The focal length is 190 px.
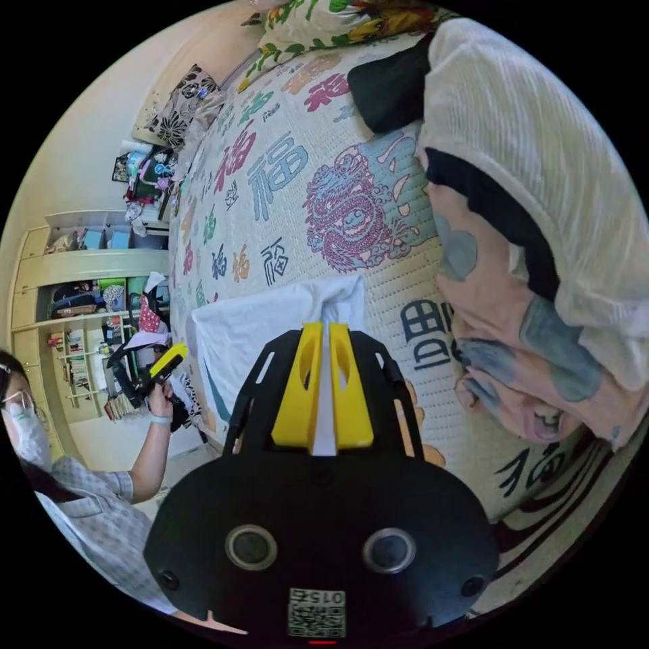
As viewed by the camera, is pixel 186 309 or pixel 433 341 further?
pixel 186 309

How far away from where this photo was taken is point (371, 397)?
7.3cm

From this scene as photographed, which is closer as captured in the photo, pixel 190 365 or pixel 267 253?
pixel 267 253

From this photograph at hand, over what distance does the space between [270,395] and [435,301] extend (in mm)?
137

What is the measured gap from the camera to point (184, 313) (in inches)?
21.30

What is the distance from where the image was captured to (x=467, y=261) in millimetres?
93

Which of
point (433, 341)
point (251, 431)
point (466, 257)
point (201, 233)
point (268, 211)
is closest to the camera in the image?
point (251, 431)

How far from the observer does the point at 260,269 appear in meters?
0.249

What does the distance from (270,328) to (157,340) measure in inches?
47.73

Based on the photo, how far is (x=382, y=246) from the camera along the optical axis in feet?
0.502

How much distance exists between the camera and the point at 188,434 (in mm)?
1979

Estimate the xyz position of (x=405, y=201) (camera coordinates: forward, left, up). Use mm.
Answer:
(135, -69, 112)

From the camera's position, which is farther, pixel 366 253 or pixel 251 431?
pixel 366 253

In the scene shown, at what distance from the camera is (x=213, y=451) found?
6.253 feet

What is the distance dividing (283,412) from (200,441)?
3129 mm

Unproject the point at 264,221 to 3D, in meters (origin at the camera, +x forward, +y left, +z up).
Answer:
(0.236, 0.087, 0.153)

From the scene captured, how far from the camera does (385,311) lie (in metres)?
0.160

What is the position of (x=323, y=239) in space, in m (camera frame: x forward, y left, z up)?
(0.184, 0.003, 0.093)

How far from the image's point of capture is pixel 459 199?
0.087 m

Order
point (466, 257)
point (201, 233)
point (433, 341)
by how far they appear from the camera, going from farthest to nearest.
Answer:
point (201, 233) → point (433, 341) → point (466, 257)

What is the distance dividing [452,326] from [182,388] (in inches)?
31.81

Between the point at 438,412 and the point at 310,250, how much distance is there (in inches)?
8.03
